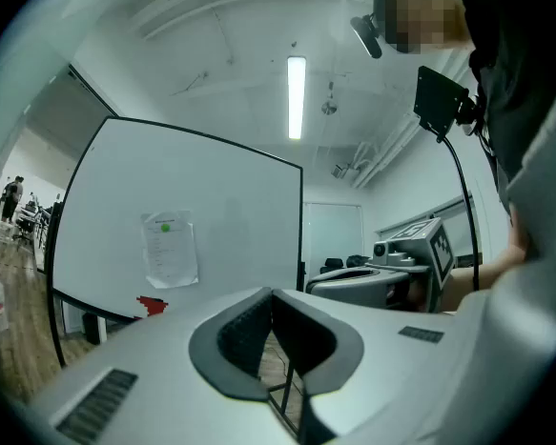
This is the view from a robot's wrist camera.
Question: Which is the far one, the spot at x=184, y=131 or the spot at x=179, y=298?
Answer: The spot at x=184, y=131.

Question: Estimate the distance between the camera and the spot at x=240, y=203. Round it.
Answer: Roughly 63 centimetres.

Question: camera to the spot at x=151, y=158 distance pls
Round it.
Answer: Roughly 46 centimetres.

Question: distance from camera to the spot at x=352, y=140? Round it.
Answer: Roughly 247 centimetres.

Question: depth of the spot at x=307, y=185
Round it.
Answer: Roughly 305 centimetres.

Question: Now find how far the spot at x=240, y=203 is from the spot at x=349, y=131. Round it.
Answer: Roughly 275 centimetres.

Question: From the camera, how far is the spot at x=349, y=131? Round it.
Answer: Roughly 226 centimetres.

